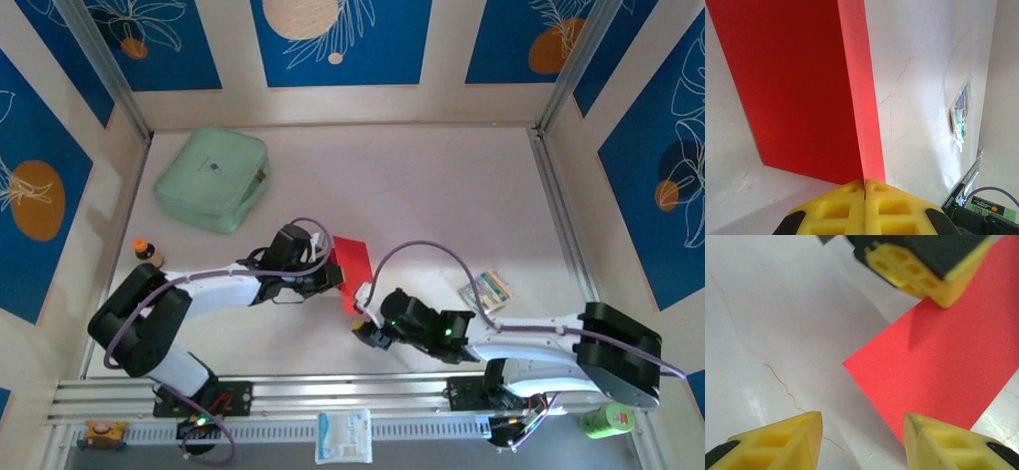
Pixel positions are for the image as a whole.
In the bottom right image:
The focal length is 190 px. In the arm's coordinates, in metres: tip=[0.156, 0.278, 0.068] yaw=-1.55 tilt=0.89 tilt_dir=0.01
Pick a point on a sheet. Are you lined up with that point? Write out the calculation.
Sheet: at (940, 358)
Going straight down, the gripper lands at: (862, 427)
Error right in the picture ≈ 0.049 m
Error up in the picture ≈ 0.039 m
Picture right, in the arm's axes = (cos(yaw), sin(yaw)) = (cos(-1.55), sin(-1.55)) = (0.021, -1.000)
Picture up, in the arm's axes = (-sin(yaw), cos(yaw)) = (1.000, 0.021)
Move = error right × picture right + error up × picture up = 0.049 × (0.021, -1.000) + 0.039 × (1.000, 0.021) = (0.040, -0.048) m
Goal = tip + move = (0.156, 0.278) + (0.040, -0.048) = (0.196, 0.230) m
Length of the move = √(0.040² + (-0.048)²) = 0.062 m
Lined up (within 0.02 m)? 0.062 ≥ 0.02, so no
